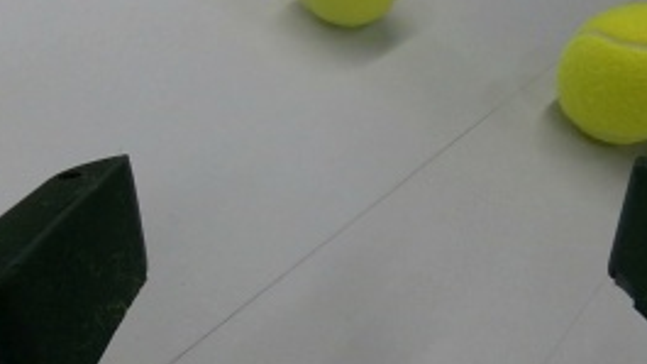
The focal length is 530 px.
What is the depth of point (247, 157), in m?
0.235
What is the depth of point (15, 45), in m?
0.258
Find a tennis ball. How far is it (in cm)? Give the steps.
Location: (636, 54)
Opposite edges: (633, 3), (633, 142)
Size in the image = 142 − 3 = 139 px
Physical size ≈ 6.5 cm
Depth = focal length × physical size / size in the image = 530 × 6.5 / 139 = 24.8 cm
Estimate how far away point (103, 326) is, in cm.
8.3
